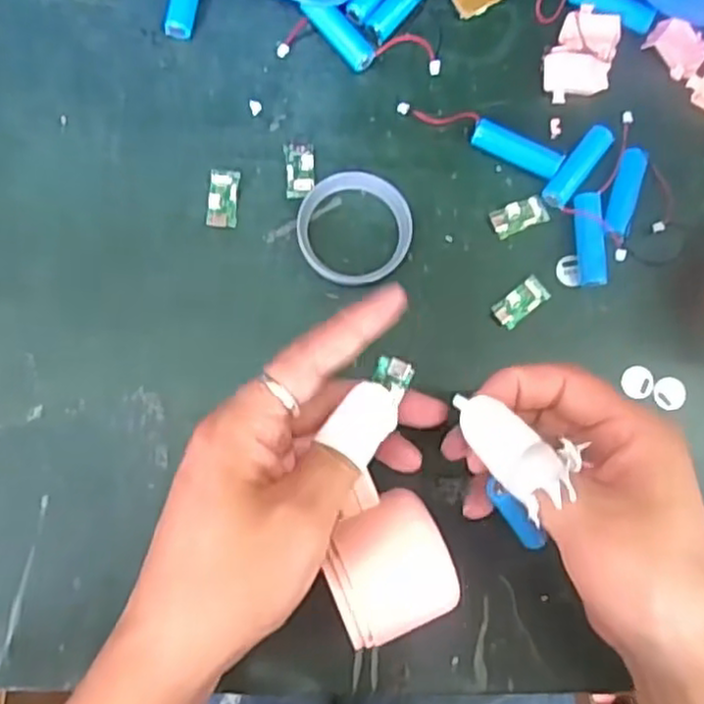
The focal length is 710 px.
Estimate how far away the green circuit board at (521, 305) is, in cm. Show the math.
Edges: (497, 322), (542, 284)
True size ≈ 3.1 cm
Size in the image = √((542 − 497)² + (322 − 284)²) = 59 px
Distance = focal length × true size ÷ size in the image = 710 × 3.1 ÷ 59 = 37.3 cm
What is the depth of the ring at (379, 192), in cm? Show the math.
Edges: (296, 228), (413, 228)
True size ≈ 6.0 cm
Size in the image = 413 − 296 = 117 px
Distance = focal length × true size ÷ size in the image = 710 × 6.0 ÷ 117 = 36.4 cm
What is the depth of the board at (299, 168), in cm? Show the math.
Edges: (298, 144), (301, 198)
True size ≈ 2.9 cm
Size in the image = √((301 − 298)² + (198 − 144)²) = 54 px
Distance = focal length × true size ÷ size in the image = 710 × 2.9 ÷ 54 = 38.1 cm
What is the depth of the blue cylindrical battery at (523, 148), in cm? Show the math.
Edges: (474, 130), (558, 169)
True size ≈ 5.0 cm
Size in the image = √((558 − 474)² + (169 − 130)²) = 93 px
Distance = focal length × true size ÷ size in the image = 710 × 5.0 ÷ 93 = 38.2 cm
